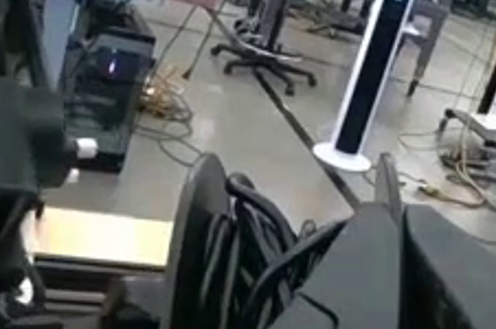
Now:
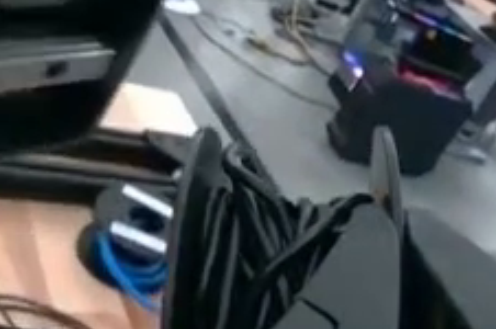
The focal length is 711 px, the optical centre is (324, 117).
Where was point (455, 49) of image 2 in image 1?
out of view
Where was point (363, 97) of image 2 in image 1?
out of view
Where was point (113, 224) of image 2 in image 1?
out of view
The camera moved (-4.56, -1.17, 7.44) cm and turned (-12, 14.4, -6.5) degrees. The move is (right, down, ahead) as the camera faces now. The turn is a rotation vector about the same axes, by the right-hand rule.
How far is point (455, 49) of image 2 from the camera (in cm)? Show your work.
Same point in image 1: out of view, so can't triangulate
Estimated depth ≈ 324.5 cm
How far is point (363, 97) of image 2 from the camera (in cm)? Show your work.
Same point in image 1: out of view, so can't triangulate
Estimated depth ≈ 280.2 cm
